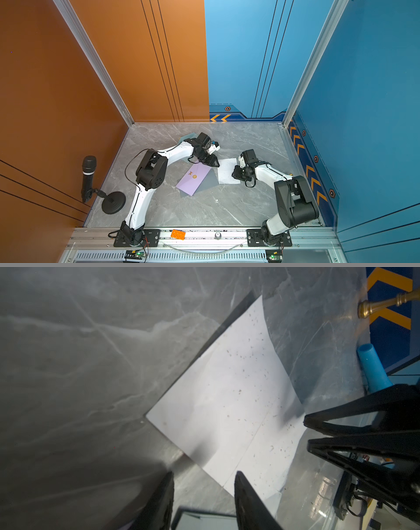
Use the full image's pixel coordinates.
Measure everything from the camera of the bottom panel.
end effector to the blue cylinder near (372, 367) axial (metres) ... 0.229
the blue cylinder near (372, 367) L/R ... right
